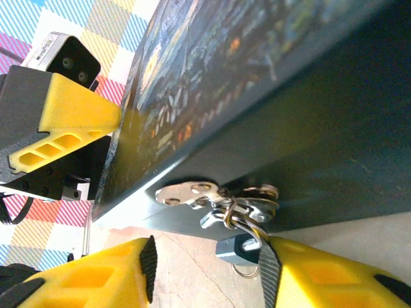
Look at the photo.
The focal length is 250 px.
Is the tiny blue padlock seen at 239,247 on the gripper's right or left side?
right

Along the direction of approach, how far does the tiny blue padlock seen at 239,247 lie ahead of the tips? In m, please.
0.011 m

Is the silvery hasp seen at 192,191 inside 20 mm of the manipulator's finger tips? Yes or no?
no

